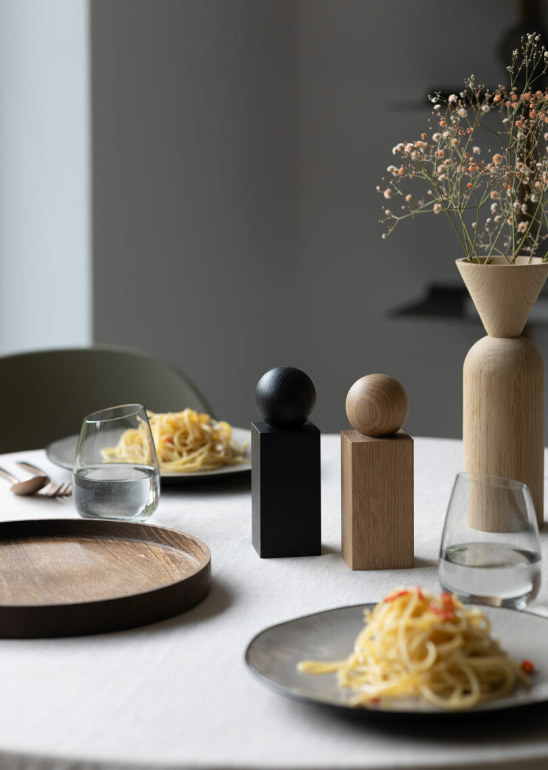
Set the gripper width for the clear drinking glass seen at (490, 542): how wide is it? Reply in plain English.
The real-world width of the clear drinking glass seen at (490, 542) is close to 7.8 cm.
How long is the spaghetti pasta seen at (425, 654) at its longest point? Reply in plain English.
The longest side of the spaghetti pasta seen at (425, 654) is approximately 16.3 cm.
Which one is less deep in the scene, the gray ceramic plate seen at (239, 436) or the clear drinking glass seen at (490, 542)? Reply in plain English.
Looking at the gray ceramic plate seen at (239, 436) and the clear drinking glass seen at (490, 542), the camera sits closer to the clear drinking glass.
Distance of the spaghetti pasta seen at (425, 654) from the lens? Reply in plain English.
In camera coordinates, the spaghetti pasta seen at (425, 654) has a depth of 107.3 cm.
